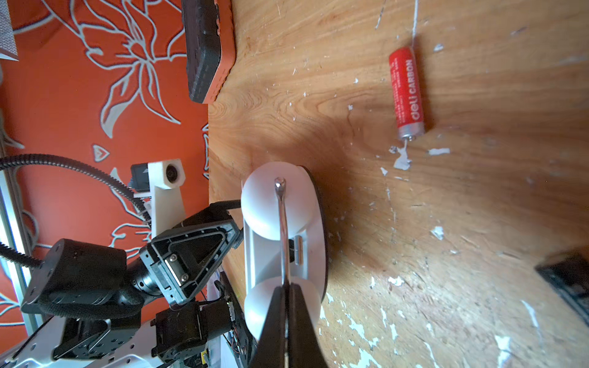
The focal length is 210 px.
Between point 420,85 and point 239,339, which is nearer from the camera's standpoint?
point 420,85

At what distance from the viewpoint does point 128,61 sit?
51.3 cm

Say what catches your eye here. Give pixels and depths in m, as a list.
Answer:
- red battery (408,93): 0.116 m

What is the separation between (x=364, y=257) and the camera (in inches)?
6.40

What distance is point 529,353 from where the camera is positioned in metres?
0.091

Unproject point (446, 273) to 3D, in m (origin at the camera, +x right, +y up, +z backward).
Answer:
(0.089, -0.049, -0.116)

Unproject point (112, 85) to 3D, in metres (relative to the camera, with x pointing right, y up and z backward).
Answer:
(-0.433, 0.216, -0.508)

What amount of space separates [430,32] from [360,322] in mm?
195

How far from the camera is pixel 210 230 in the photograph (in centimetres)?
21.7

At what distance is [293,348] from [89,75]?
2.246 feet

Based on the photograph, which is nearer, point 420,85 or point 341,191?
point 420,85

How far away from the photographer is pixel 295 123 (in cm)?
23.0

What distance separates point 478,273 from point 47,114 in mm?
749

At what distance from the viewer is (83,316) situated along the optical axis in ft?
0.706

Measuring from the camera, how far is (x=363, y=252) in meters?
0.163

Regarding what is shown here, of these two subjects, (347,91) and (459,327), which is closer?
(459,327)

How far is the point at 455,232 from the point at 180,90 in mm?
672

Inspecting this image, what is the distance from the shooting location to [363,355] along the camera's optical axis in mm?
169
